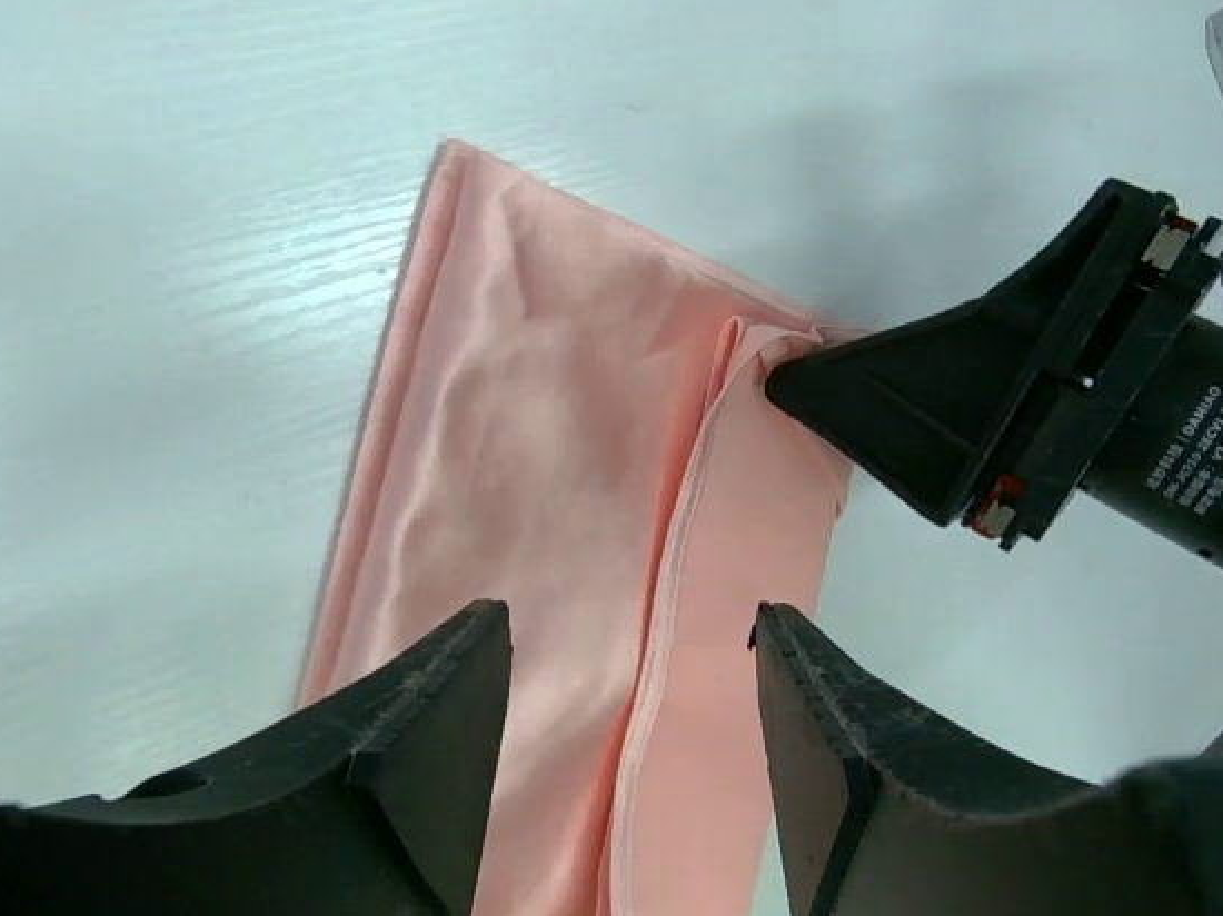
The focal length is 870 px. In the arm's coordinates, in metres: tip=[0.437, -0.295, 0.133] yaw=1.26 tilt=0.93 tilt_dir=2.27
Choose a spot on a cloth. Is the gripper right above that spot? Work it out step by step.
Cloth: at (579, 459)
Spot straight below the gripper: (407, 534)
Error right in the image ≈ 0.054 m
Error up in the image ≈ 0.017 m
Image right, in the arm's axes = (cos(yaw), sin(yaw)) = (cos(1.26), sin(1.26)) = (0.306, 0.952)
Image up, in the arm's axes = (-sin(yaw), cos(yaw)) = (-0.952, 0.306)
Move = error right × image right + error up × image up = 0.054 × (0.306, 0.952) + 0.017 × (-0.952, 0.306) = (0.000, 0.057) m
New position = tip + move = (0.437, -0.295) + (0.000, 0.057) = (0.437, -0.238) m
Length of the move = √(0.000² + 0.057²) = 0.057 m
Lined up (within 0.02 m)? 0.057 ≥ 0.02, so no
